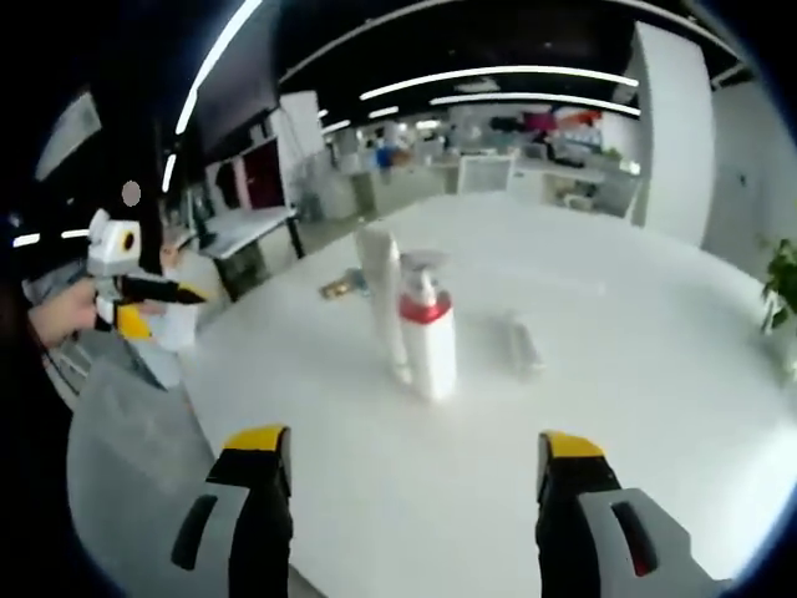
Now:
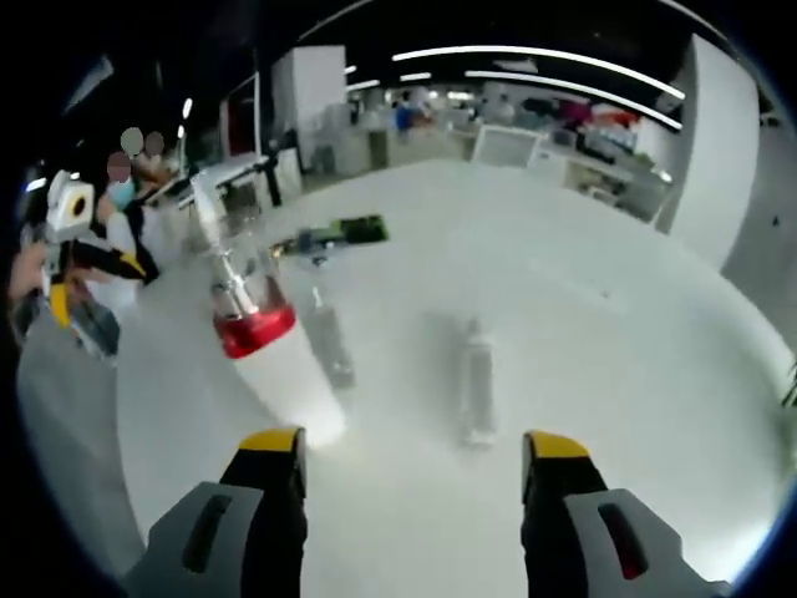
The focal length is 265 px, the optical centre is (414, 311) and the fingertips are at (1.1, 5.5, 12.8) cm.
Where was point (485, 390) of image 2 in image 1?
[530, 344]
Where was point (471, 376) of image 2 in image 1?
[518, 341]
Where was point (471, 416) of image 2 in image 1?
[525, 361]
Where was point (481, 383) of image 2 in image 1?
[526, 341]
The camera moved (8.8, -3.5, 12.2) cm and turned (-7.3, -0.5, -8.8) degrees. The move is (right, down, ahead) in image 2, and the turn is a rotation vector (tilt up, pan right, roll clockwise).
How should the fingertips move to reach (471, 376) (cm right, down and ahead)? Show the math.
Match in image 1: (518, 341)
Lens distortion: small
With the camera's turn undone = (518, 341) rotated by (7.3, 0.5, 8.8) degrees = (516, 323)
Shift in y = 323 − 376 = -53 px
Pixels from centre = 323 − 311 = 12 px
Depth = (focal length × move down − pixels from centre × move ahead) ÷ shift = (265 × (-3.5) − 12 × 12.2) ÷ (-53) = (-927.5 − 146.4) ÷ (-53) = -1073.9 ÷ (-53) = 20.3 cm
Right of the camera ≈ 4.5 cm
Down from the camera ≈ 5.2 cm
Offset = (right, down, depth) − fingertips = (4.5, 5.2, 20.3) − (1.1, 5.5, 12.8) = (3.4, -0.3, 7.5) cm
Between the fingers? no
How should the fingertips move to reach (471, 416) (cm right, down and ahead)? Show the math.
Match in image 1: (525, 361)
Lens distortion: small
With the camera's turn undone = (525, 361) rotated by (7.3, 0.5, 8.8) degrees = (519, 343)
Shift in y = 343 − 416 = -73 px
Pixels from centre = 343 − 311 = 32 px
Depth = (focal length × move down − pixels from centre × move ahead) ÷ shift = (265 × (-3.5) − 32 × 12.2) ÷ (-73) = (-927.5 − 390.4) ÷ (-73) = -1317.9 ÷ (-73) = 18.1 cm
Right of the camera ≈ 4.2 cm
Down from the camera ≈ 7.7 cm
Offset = (right, down, depth) − fingertips = (4.2, 7.7, 18.1) − (1.1, 5.5, 12.8) = (3.1, 2.2, 5.3) cm
Between the fingers? no
